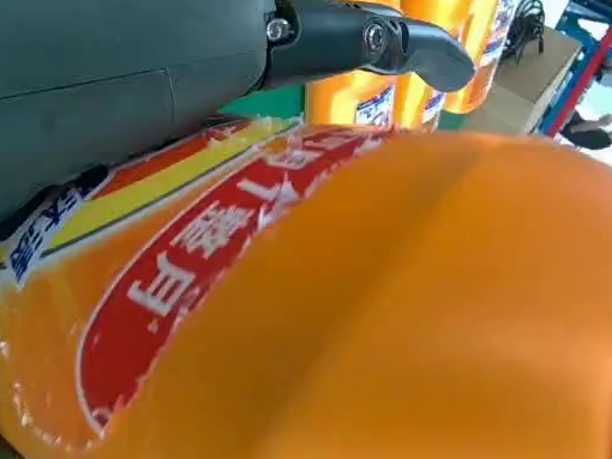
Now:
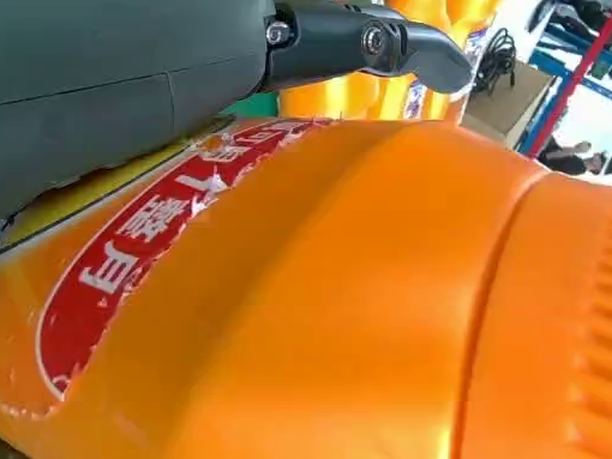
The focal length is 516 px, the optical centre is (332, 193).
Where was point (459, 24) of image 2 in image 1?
out of view
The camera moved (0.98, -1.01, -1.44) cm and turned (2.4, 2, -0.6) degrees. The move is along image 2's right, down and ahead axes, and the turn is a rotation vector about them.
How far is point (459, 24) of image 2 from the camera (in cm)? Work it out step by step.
Same point in image 1: out of view, so can't triangulate
Depth: about 54.0 cm
